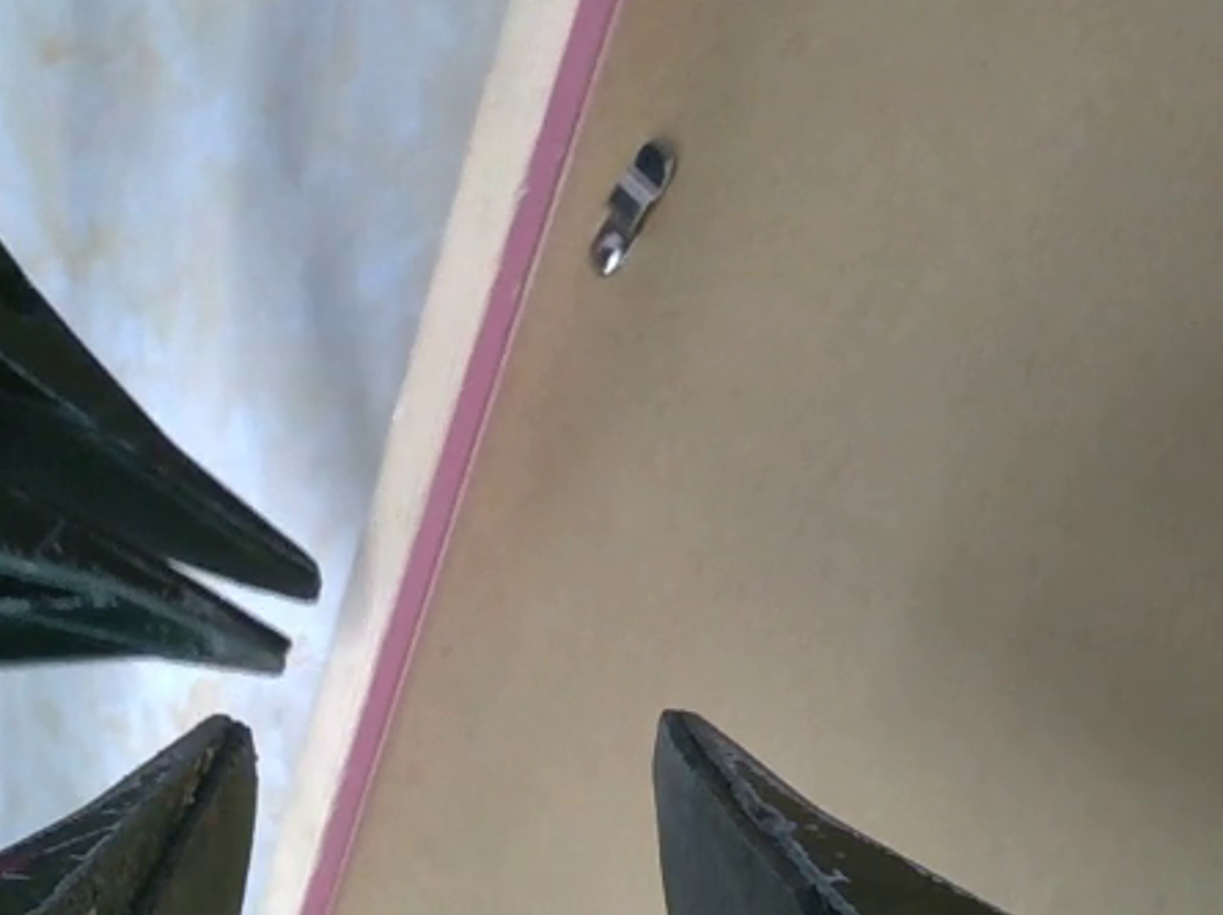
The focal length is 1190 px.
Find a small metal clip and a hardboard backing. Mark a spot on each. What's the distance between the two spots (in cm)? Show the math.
Small metal clip: at (649, 171), depth ≈ 19.9 cm
Hardboard backing: at (1062, 465), depth ≈ 15.9 cm
Difference in the image plane ≈ 7.2 cm
Depth difference = 19.9 - 15.9 = 4.0 cm
Distance = √(difference in the image plane² + depth difference²) = √(7.2² + 4.0²) = 8.2 cm
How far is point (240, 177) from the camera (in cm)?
29.0
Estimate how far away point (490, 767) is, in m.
0.25
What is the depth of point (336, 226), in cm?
26.5
